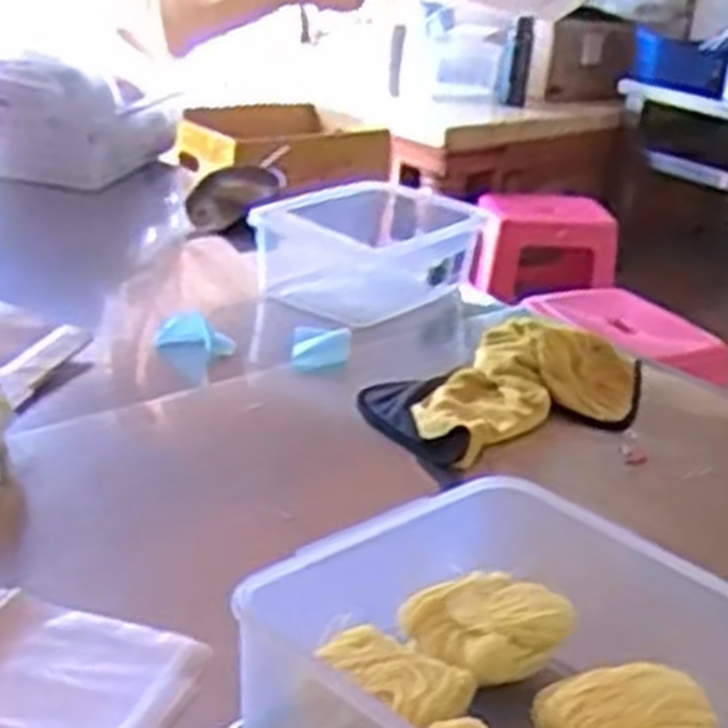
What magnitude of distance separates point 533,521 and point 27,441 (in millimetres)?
561

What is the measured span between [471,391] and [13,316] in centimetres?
45.6

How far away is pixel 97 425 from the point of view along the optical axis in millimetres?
1037

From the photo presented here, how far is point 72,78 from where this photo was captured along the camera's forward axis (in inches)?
56.77

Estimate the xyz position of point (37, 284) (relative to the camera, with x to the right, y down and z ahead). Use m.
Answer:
(-0.460, -0.106, 1.658)

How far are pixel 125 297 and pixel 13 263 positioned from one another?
156 mm

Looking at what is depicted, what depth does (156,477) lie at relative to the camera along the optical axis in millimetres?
1037

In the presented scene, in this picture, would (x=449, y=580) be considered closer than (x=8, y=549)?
Yes

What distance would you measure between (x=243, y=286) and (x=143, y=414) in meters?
0.600

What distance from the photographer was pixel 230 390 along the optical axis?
3.720ft

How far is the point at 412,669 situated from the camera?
0.507 metres

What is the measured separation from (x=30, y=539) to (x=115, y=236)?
30.78 inches

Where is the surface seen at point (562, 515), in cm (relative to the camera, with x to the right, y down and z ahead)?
(10.3, 7.9, 57.6)

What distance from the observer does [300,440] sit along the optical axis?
110.4cm

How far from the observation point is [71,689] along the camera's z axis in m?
0.693

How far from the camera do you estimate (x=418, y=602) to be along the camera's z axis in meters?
0.550

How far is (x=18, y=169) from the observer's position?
62.01 inches

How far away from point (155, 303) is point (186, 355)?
513 mm

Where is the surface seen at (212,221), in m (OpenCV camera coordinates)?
(-0.201, -0.185, 1.564)
